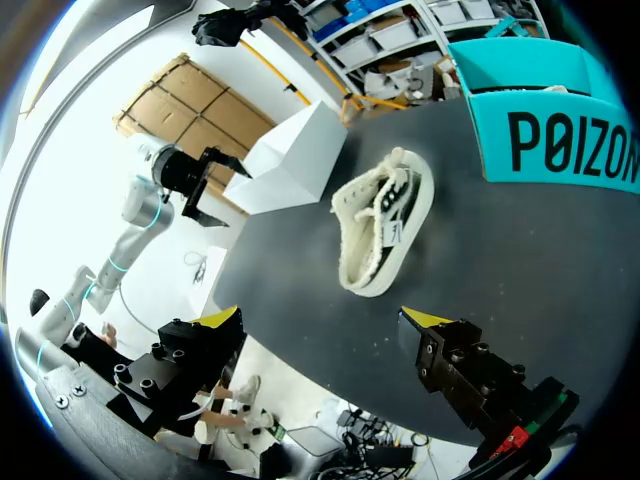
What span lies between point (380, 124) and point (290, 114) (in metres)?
1.633

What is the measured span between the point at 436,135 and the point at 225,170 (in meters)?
1.361

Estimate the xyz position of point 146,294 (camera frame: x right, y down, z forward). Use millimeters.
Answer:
(-1236, 403, 1082)

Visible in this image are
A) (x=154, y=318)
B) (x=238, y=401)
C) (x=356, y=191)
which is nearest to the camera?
(x=356, y=191)

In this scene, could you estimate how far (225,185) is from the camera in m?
1.344

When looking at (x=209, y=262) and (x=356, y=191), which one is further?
(x=209, y=262)

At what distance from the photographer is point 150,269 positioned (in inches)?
43.91

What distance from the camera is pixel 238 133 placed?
139.1 cm

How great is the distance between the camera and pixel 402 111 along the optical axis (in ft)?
1.621

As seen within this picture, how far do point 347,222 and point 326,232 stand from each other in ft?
0.443

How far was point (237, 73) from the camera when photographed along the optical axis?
1402 mm

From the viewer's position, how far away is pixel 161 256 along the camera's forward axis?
117.5 centimetres

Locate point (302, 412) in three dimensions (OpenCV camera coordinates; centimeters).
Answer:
(-11.3, 106.1, 95.8)

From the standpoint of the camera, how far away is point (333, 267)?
1.275 feet

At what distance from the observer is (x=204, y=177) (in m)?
0.328

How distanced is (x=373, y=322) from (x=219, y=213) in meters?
1.483

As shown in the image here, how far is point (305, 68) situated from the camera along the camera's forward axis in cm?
164.4

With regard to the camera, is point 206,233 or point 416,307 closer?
point 416,307

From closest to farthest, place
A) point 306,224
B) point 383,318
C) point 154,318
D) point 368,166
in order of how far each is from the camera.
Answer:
point 383,318
point 368,166
point 306,224
point 154,318

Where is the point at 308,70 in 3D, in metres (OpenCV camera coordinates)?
(-0.130, -1.706, 1.670)

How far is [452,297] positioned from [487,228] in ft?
0.362

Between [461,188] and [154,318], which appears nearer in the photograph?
[461,188]

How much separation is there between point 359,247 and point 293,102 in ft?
6.794
